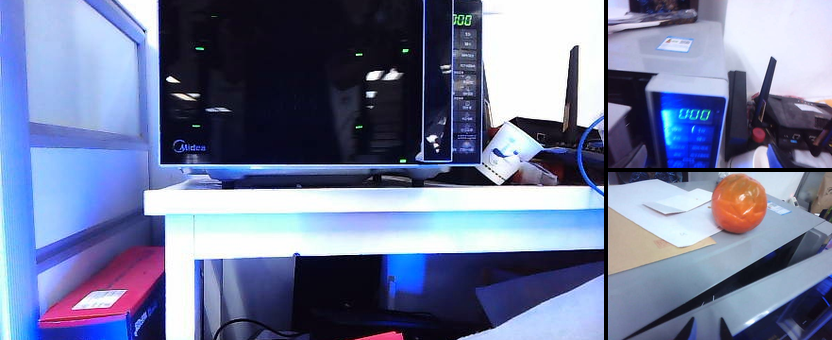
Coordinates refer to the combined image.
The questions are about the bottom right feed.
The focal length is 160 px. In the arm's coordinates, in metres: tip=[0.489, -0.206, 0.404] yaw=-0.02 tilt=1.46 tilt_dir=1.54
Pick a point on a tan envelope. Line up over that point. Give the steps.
Tan envelope: pixel (636, 245)
Going straight down, the gripper lands at: (705, 338)
Gap right in the picture ≈ -0.083 m
Gap up in the picture ≈ 0.090 m
Picture right, in the arm's axes = (cos(yaw), sin(yaw)) = (cos(-0.02), sin(-0.02)) = (1.000, -0.020)
Picture up, in the arm's axes = (-sin(yaw), cos(yaw)) = (0.020, 1.000)
Move = gap right × picture right + gap up × picture up = -0.083 × (1.000, -0.020) + 0.090 × (0.020, 1.000) = (-0.081, 0.092) m
Goal = tip + move = (0.489, -0.206) + (-0.081, 0.092) = (0.408, -0.114) m
Length of the move = √((-0.081)² + 0.092²) = 0.123 m
Lined up already (within 0.02 m)? 0.123 ≥ 0.02, so no
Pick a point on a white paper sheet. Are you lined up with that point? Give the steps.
White paper sheet: pixel (675, 217)
Going straight down, the gripper lands at: (705, 338)
Gap right in the picture ≈ -0.060 m
Gap up in the picture ≈ 0.166 m
Picture right, in the arm's axes = (cos(yaw), sin(yaw)) = (cos(-0.02), sin(-0.02)) = (1.000, -0.020)
Picture up, in the arm's axes = (-sin(yaw), cos(yaw)) = (0.020, 1.000)
Move = gap right × picture right + gap up × picture up = -0.060 × (1.000, -0.020) + 0.166 × (0.020, 1.000) = (-0.057, 0.167) m
Goal = tip + move = (0.489, -0.206) + (-0.057, 0.167) = (0.432, -0.039) m
Length of the move = √((-0.057)² + 0.167²) = 0.176 m
Lined up (within 0.02 m)? 0.176 ≥ 0.02, so no
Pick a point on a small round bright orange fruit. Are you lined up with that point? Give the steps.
Small round bright orange fruit: pixel (738, 203)
Going straight down, the gripper lands at: (705, 338)
Gap right in the picture ≈ 0.023 m
Gap up in the picture ≈ 0.132 m
Picture right, in the arm's axes = (cos(yaw), sin(yaw)) = (cos(-0.02), sin(-0.02)) = (1.000, -0.020)
Picture up, in the arm's axes = (-sin(yaw), cos(yaw)) = (0.020, 1.000)
Move = gap right × picture right + gap up × picture up = 0.023 × (1.000, -0.020) + 0.132 × (0.020, 1.000) = (0.026, 0.132) m
Goal = tip + move = (0.489, -0.206) + (0.026, 0.132) = (0.515, -0.074) m
Length of the move = √(0.026² + 0.132²) = 0.135 m
Lined up (within 0.02 m)? 0.135 ≥ 0.02, so no
